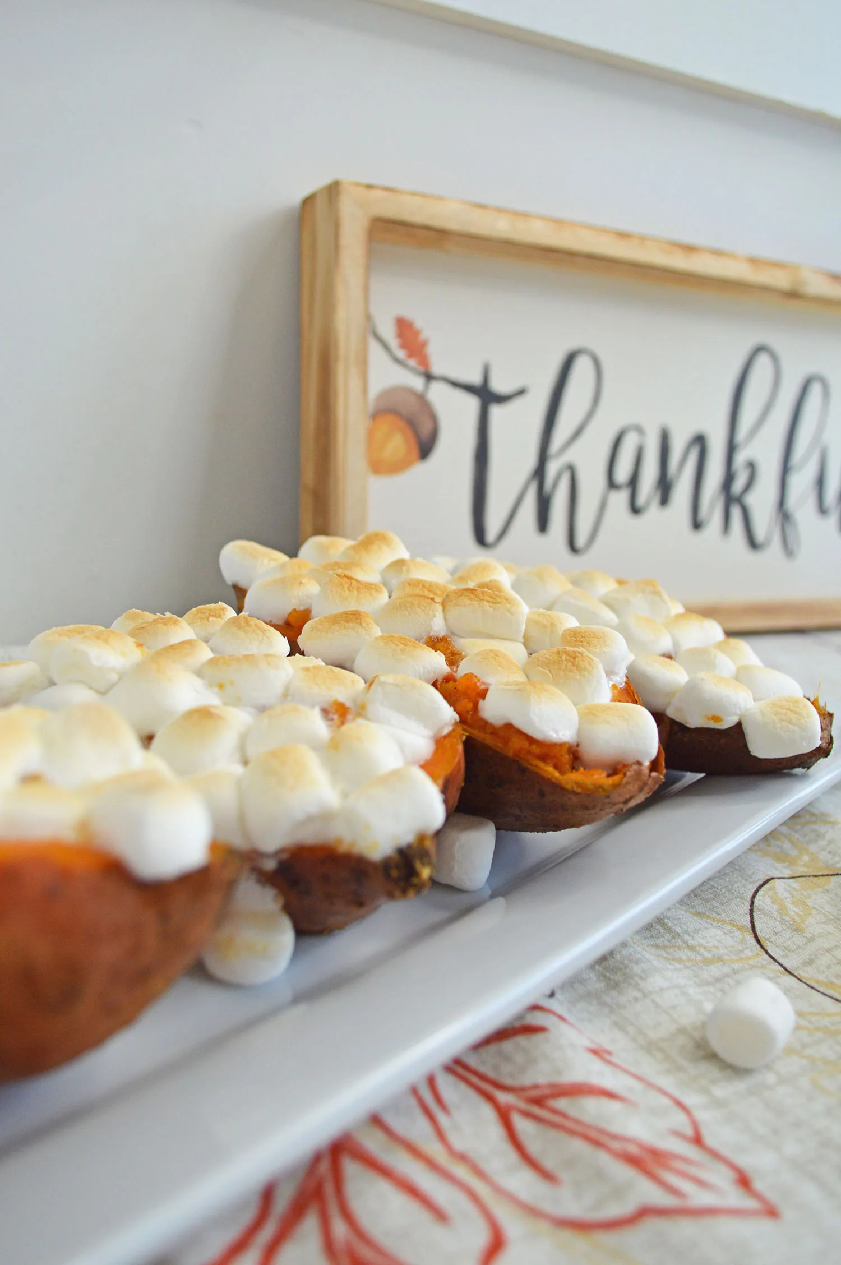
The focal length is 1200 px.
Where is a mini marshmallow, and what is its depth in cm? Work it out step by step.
Pixel: (152, 827)
Edge pixels: (89, 808), (209, 845)
Size in the image = sqrt((209 - 89)**2 + (845 - 808)**2) = 126 px
True size ~ 1.4 cm
Depth = focal length * true size / size in the image = 1200 * 1.4 / 126 = 13.3 cm
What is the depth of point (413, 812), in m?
0.148
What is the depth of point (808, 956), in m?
0.177
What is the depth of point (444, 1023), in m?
0.147
